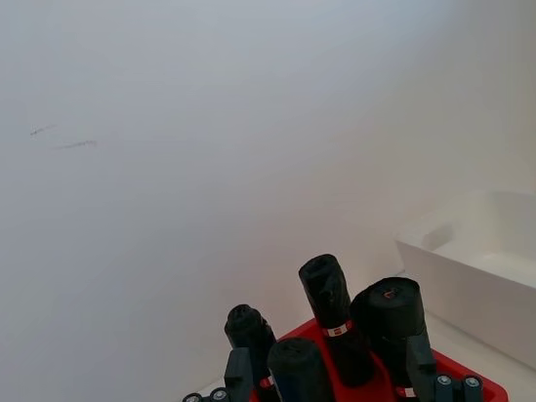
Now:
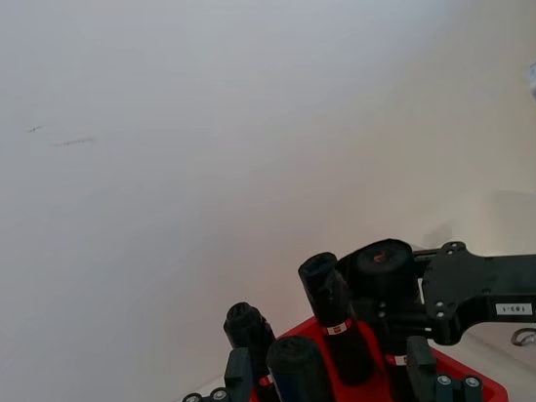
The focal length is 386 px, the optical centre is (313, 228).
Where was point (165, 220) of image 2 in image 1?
[166, 222]
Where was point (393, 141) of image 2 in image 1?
[393, 143]
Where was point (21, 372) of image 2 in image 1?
[23, 374]
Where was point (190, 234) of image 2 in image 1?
[191, 236]
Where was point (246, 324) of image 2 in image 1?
[247, 326]
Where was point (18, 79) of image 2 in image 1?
[19, 83]
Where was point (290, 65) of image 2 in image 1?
[290, 68]
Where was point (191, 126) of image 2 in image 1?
[192, 128]
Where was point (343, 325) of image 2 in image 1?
[343, 327]
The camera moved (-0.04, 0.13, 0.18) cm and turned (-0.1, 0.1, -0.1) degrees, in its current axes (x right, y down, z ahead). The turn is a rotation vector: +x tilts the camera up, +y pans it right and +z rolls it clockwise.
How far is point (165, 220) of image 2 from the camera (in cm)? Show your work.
In image 1: (166, 222)
Lens distortion: small
Corrected for the turn = (166, 222) rotated by (0.1, -0.1, 0.1) degrees = (165, 221)
Disparity in y = 221 - 220 = 1 px, too small to triangulate
Depth ≈ 46.7 cm
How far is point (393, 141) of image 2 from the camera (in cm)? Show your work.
In image 1: (393, 143)
Lens distortion: small
Corrected for the turn = (393, 143) rotated by (0.1, -0.1, 0.1) degrees = (392, 142)
Disparity in x = 392 - 393 = -1 px, too small to triangulate
Depth ≈ 61.6 cm
